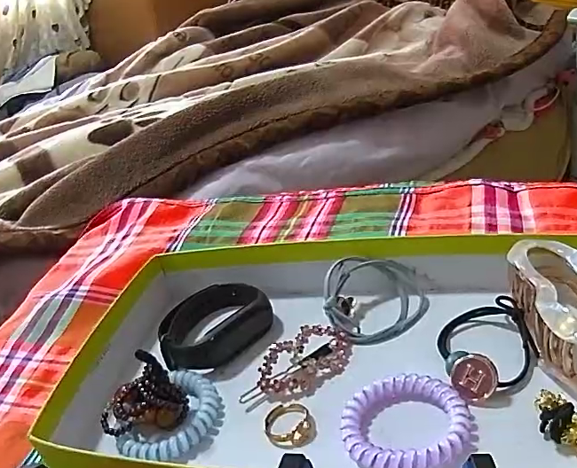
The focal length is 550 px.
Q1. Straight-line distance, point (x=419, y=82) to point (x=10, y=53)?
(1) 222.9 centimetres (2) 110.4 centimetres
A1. 1

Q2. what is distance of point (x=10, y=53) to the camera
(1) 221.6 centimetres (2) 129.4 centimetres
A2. 1

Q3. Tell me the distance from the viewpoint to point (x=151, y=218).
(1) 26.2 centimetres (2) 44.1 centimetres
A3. 2

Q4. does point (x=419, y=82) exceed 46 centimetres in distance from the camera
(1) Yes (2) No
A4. 1

